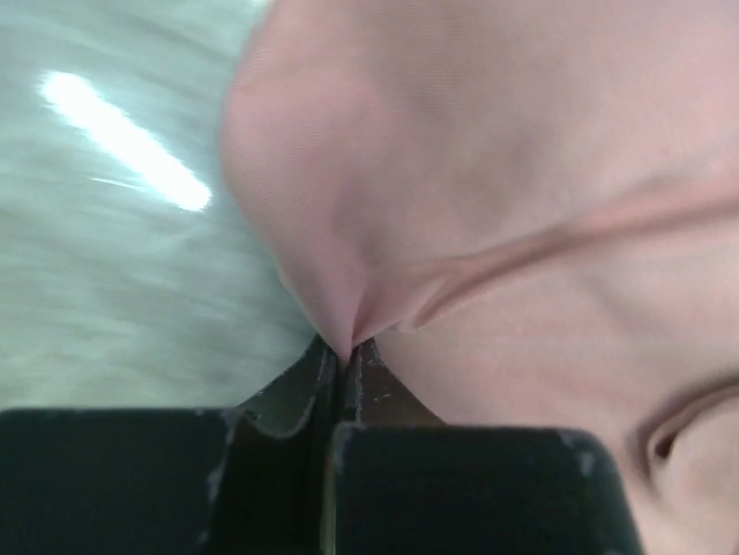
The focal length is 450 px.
What's the range from the camera to the pink cloth @ (462, 174) in mm? 138 millimeters
distance from camera to the surface at (258, 19) in mm? 117 millimeters
Could you figure out which of the surface at (457, 296) and the surface at (431, 79) is farther away? the surface at (457, 296)
Please tell me the depth of the surface at (216, 202) as seen from the camera. I need it in mm. 133 millimeters
Determine the distance from the surface at (431, 79) to the surface at (216, 202). I need it in mm. 72 millimeters
